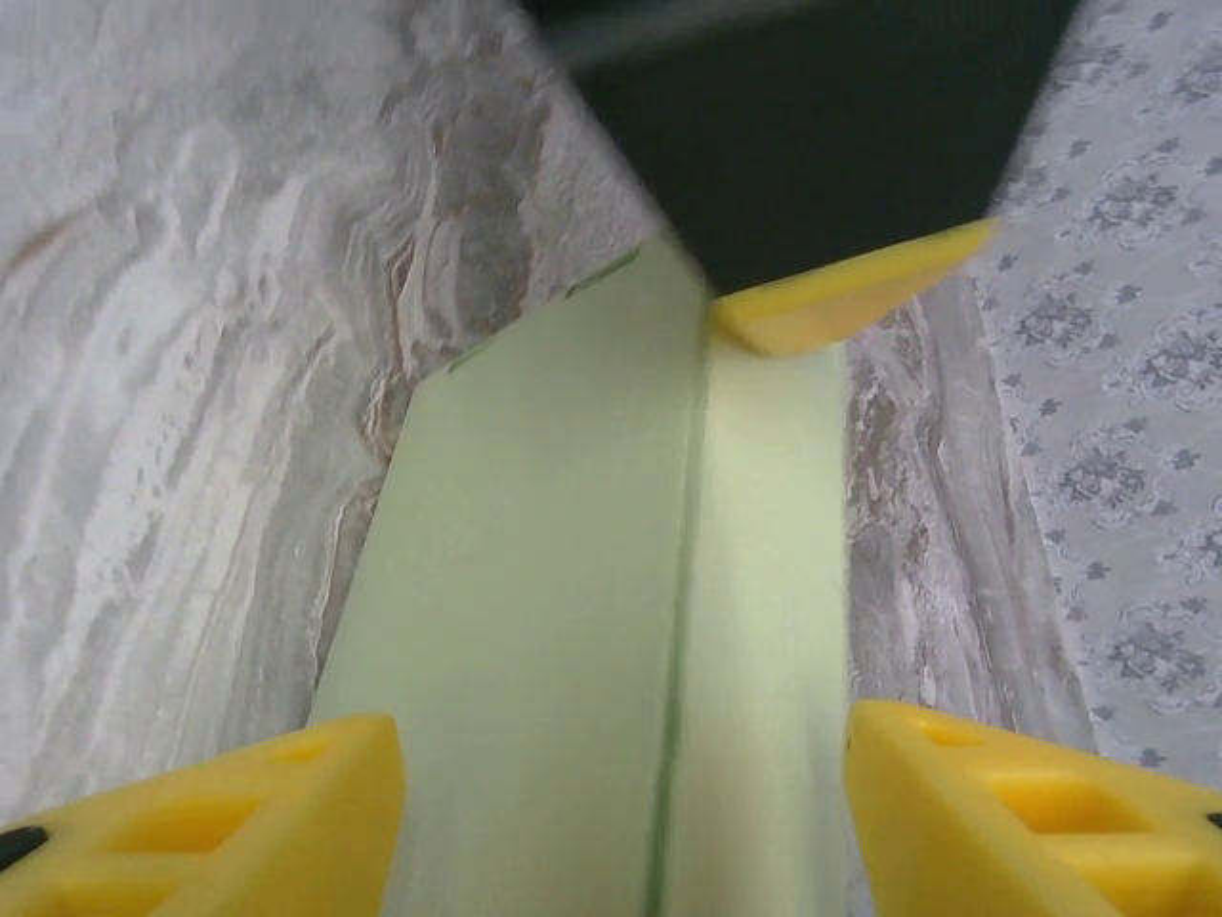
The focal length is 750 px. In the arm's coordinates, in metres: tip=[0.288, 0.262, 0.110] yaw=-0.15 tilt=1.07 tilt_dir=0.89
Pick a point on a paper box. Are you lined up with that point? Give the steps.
Paper box: pixel (556, 575)
Where the gripper would land if lowered vertically: (558, 746)
Error right in the picture ≈ 0.003 m
Error up in the picture ≈ 0.026 m
Picture right, in the arm's axes = (cos(yaw), sin(yaw)) = (cos(-0.15), sin(-0.15)) = (0.989, -0.149)
Picture up, in the arm's axes = (-sin(yaw), cos(yaw)) = (0.149, 0.989)
Move = error right · picture right + error up · picture up = 0.003 · (0.989, -0.149) + 0.026 · (0.149, 0.989) = (0.007, 0.025) m
New position = tip + move = (0.288, 0.262) + (0.007, 0.025) = (0.295, 0.287) m
Length of the move = √(0.007² + 0.025²) = 0.026 m
Lined up (within 0.02 m)? 0.026 ≥ 0.02, so no
